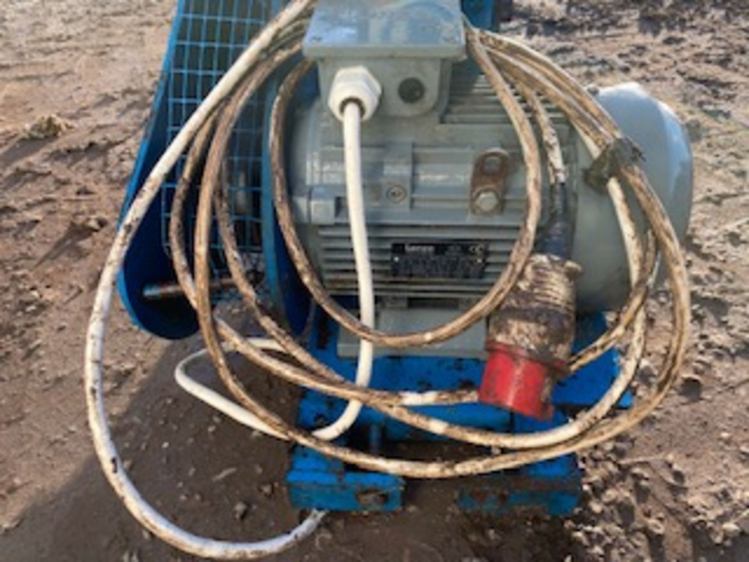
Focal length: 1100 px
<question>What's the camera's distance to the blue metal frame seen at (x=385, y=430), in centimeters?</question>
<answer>115.9 centimeters.</answer>
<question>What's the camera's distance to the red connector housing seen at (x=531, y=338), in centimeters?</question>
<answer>91.1 centimeters.</answer>
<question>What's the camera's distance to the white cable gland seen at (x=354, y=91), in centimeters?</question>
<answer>93.5 centimeters.</answer>
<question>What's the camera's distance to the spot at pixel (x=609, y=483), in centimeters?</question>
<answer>127.4 centimeters.</answer>
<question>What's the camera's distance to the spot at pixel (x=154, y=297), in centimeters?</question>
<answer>115.1 centimeters.</answer>
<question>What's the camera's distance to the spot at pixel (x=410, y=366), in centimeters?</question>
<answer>115.2 centimeters.</answer>
